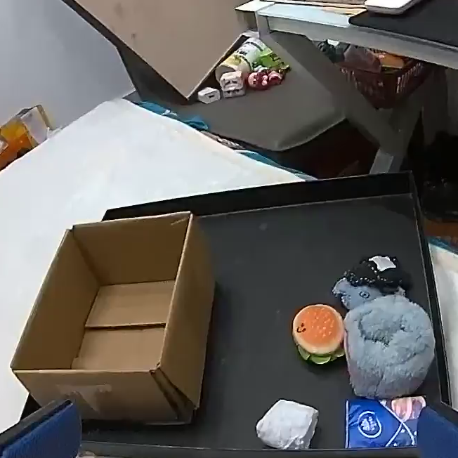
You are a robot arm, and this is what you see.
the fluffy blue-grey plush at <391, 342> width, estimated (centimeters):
7.1
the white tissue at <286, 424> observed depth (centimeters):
41.9
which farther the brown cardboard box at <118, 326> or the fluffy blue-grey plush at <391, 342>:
brown cardboard box
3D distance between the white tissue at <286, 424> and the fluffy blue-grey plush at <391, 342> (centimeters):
11.0
